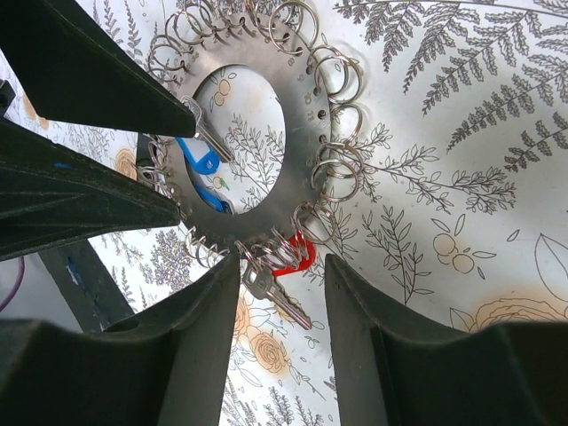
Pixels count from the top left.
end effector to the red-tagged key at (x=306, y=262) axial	23 mm
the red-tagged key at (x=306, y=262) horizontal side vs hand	Right
